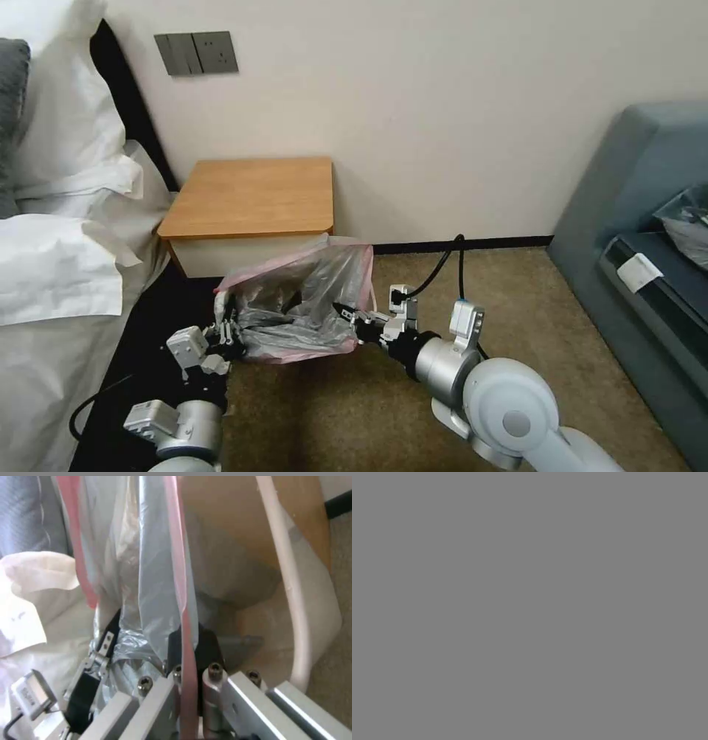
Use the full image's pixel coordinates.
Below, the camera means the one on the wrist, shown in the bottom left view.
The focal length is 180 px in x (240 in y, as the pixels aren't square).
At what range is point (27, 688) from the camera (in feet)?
0.649

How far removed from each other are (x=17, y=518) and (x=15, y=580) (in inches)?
11.57

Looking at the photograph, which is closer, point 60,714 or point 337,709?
point 60,714

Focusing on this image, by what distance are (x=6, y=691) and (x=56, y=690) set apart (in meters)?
0.094

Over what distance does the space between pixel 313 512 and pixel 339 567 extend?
0.529 feet

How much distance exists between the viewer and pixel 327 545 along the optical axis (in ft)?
1.684

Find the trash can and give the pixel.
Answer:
(290, 586)

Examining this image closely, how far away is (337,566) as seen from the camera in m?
0.510

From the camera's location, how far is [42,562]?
35.8 centimetres

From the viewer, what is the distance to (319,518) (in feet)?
1.618

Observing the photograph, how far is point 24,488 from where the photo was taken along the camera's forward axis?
49.5 cm

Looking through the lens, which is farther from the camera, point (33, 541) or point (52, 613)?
point (33, 541)

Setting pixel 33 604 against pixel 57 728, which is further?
pixel 33 604

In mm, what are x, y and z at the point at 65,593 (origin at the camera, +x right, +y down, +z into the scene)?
(-237, -22, 372)

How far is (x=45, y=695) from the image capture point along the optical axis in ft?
0.662

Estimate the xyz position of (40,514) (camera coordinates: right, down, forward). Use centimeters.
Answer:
(-40.4, -20.5, 51.8)

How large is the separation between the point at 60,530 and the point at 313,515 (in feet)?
2.434

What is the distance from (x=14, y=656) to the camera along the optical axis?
1.236ft
